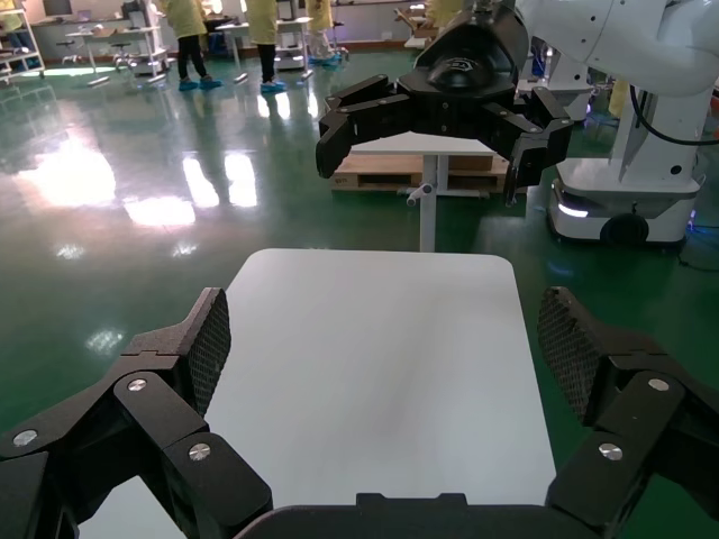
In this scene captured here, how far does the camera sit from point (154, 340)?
122 mm

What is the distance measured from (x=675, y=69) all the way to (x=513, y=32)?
0.909ft

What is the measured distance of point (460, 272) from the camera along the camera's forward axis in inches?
33.02

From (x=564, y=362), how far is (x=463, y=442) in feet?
1.47

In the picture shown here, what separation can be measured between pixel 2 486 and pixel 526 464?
0.54 metres

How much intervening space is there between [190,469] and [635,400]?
0.09 m

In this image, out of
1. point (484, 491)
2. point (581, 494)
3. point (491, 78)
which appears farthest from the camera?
point (484, 491)

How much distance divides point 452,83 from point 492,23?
0.140 ft

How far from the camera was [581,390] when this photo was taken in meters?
0.13

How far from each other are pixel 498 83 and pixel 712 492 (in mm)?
280

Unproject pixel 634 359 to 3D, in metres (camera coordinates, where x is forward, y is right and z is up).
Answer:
(0.117, 0.065, -0.022)

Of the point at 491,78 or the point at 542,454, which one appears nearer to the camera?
the point at 491,78

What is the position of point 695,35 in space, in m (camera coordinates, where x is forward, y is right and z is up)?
(0.480, 0.324, 0.226)

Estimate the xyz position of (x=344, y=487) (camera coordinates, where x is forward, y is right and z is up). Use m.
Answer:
(0.502, -0.016, -0.226)

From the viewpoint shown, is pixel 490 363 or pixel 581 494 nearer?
pixel 581 494

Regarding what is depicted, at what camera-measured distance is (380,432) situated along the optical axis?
561 millimetres

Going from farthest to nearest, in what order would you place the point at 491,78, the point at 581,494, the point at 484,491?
the point at 484,491 → the point at 491,78 → the point at 581,494

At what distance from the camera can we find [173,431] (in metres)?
0.09

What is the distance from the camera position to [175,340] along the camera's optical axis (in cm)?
12.2

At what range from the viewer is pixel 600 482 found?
0.08m

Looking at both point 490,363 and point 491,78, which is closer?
point 491,78

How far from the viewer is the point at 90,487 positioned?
3.78 inches

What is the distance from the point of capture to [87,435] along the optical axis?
9.6 centimetres
